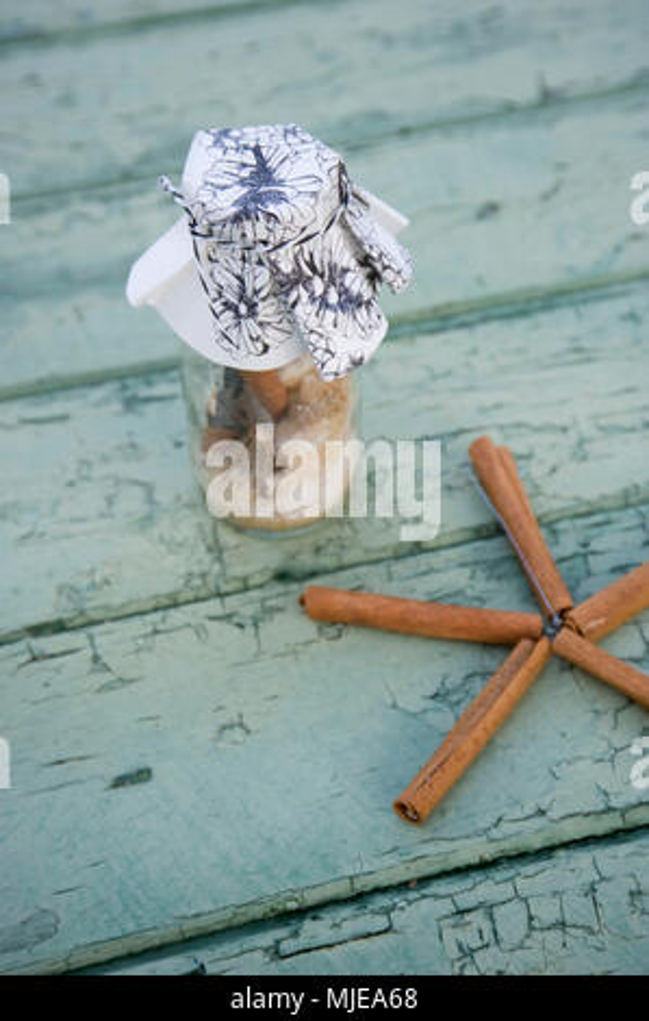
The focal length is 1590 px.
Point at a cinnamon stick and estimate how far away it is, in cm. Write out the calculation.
Pixel: (420, 615)
Endpoints: (300, 600), (541, 633)
Apparent span = sqrt((541 - 300)**2 + (633 - 600)**2) = 243 px
Physical span ~ 7.9 cm
Distance from the camera = focal length * physical span / apparent span = 1590 * 7.9 / 243 = 51.7 cm
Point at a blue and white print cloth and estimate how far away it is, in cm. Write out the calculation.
Pixel: (287, 248)
Endpoints: (218, 131), (354, 368)
Apparent span = sqrt((354 - 218)**2 + (368 - 131)**2) = 273 px
Physical span ~ 7.9 cm
Distance from the camera = focal length * physical span / apparent span = 1590 * 7.9 / 273 = 46.0 cm
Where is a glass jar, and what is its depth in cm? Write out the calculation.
Pixel: (272, 442)
Endpoints: (183, 374), (344, 496)
Apparent span = sqrt((344 - 183)**2 + (496 - 374)**2) = 202 px
Physical span ~ 6.6 cm
Distance from the camera = focal length * physical span / apparent span = 1590 * 6.6 / 202 = 52.0 cm
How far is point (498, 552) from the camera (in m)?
0.546
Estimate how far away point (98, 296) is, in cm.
62.4
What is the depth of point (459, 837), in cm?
48.7
